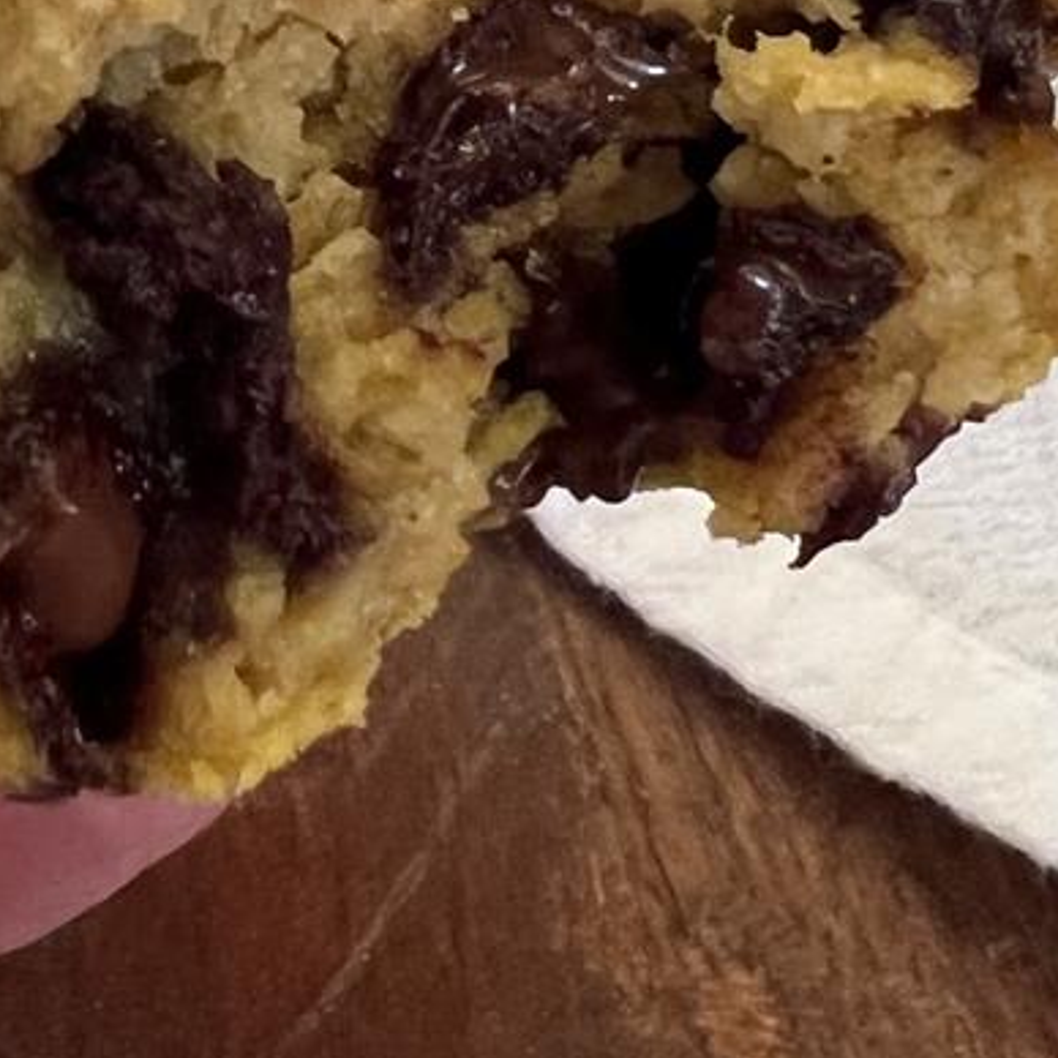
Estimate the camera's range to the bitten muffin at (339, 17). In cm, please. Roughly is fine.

13 cm

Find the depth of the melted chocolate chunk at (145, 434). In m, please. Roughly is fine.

0.13 m

